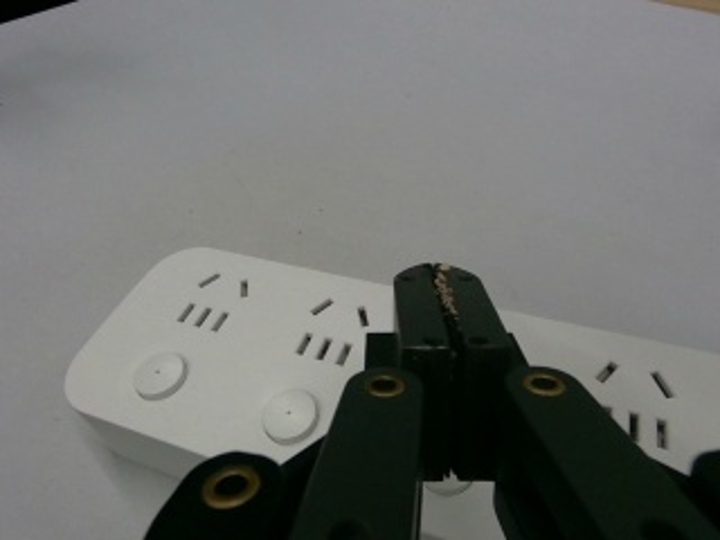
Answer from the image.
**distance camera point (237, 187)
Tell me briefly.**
Roughly 25.1 cm.

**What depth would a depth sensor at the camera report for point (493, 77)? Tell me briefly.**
That's 30.4 cm.

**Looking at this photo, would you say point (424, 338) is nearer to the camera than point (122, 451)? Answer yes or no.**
yes

